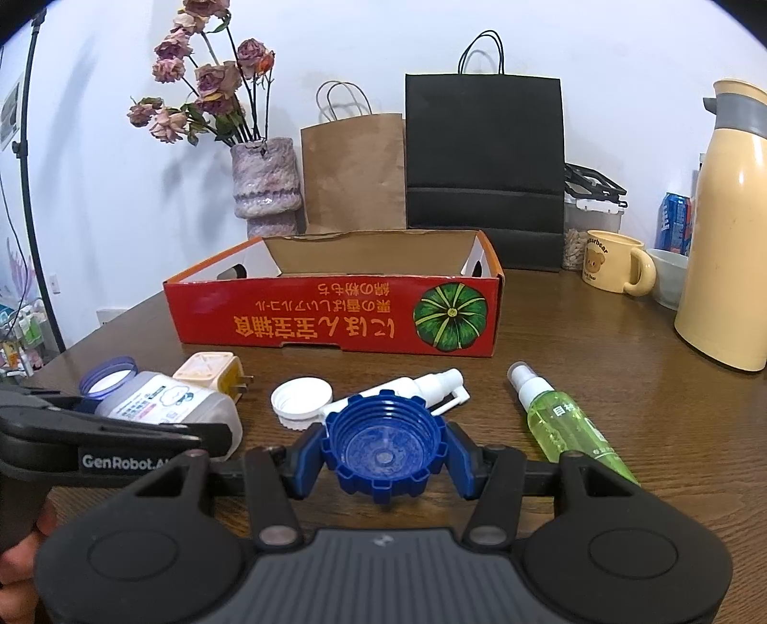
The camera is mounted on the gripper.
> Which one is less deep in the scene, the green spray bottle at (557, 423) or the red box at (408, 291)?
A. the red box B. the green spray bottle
B
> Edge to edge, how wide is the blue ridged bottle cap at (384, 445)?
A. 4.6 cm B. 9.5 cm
A
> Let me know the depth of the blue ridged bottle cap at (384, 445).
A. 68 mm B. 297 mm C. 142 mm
C
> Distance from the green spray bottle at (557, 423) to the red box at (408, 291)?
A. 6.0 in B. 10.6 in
A
